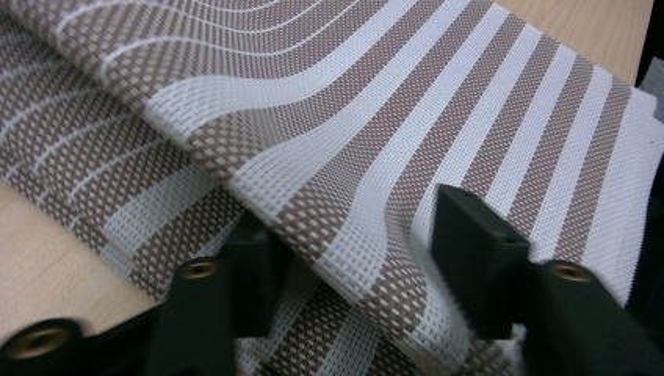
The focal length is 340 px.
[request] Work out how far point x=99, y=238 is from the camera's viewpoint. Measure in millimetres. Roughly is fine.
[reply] 93 millimetres
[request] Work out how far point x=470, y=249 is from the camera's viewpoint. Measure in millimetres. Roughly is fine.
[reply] 75 millimetres
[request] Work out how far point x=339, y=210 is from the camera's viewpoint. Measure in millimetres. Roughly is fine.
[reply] 74 millimetres
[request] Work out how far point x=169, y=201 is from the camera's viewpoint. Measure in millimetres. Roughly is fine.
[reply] 91 millimetres
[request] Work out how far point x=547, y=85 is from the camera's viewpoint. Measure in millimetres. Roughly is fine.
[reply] 180 millimetres
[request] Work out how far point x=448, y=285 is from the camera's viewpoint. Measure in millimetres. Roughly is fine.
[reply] 83 millimetres
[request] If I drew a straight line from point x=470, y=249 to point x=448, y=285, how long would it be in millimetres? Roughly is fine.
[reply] 13 millimetres
